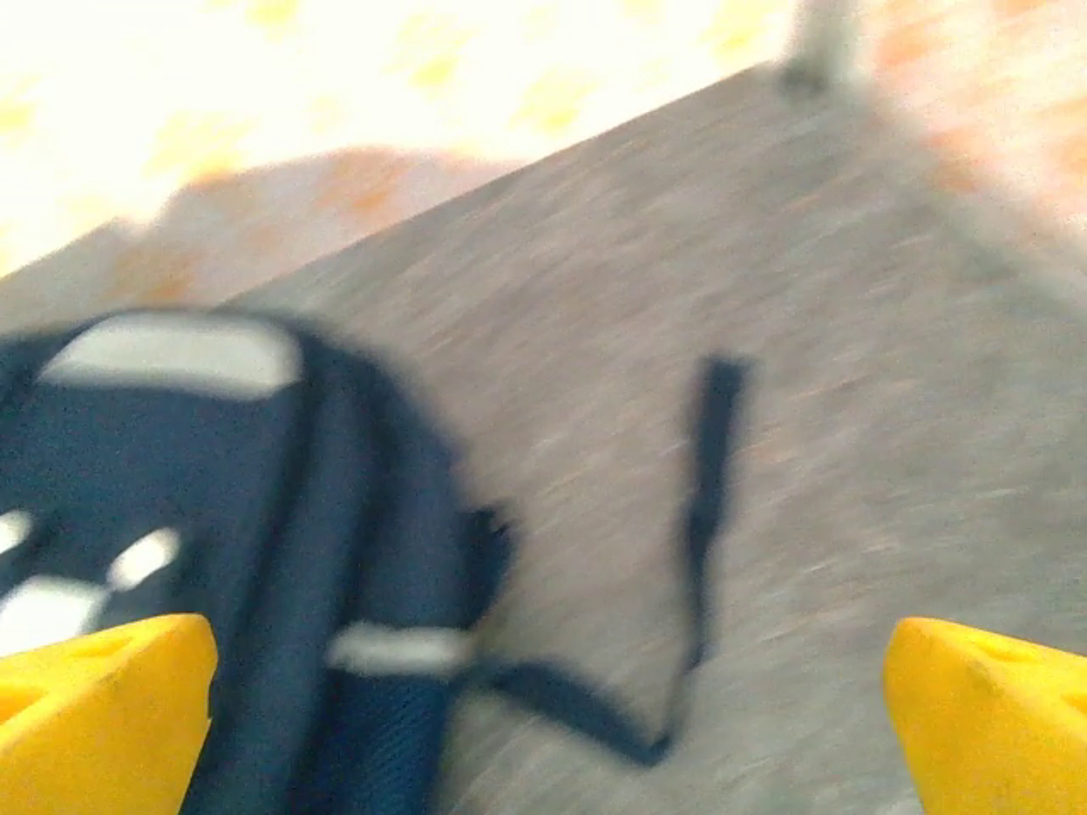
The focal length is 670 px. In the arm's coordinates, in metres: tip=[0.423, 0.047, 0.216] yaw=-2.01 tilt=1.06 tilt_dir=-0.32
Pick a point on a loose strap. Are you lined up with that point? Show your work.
Loose strap: pixel (707, 491)
Spot straight below the gripper: (654, 777)
Error right in the picture ≈ 0.035 m
Error up in the picture ≈ 0.120 m
Picture right, in the arm's axes = (cos(yaw), sin(yaw)) = (cos(-2.01), sin(-2.01)) = (-0.425, -0.905)
Picture up, in the arm's axes = (-sin(yaw), cos(yaw)) = (0.905, -0.425)
Move = error right × picture right + error up × picture up = 0.035 × (-0.425, -0.905) + 0.120 × (0.905, -0.425) = (0.094, -0.083) m
Target = tip + move = (0.423, 0.047) + (0.094, -0.083) = (0.517, -0.036) m
Distance to move = √(0.094² + (-0.083)²) = 0.125 m
Lined up (within 0.02 m)? 0.125 ≥ 0.02, so no
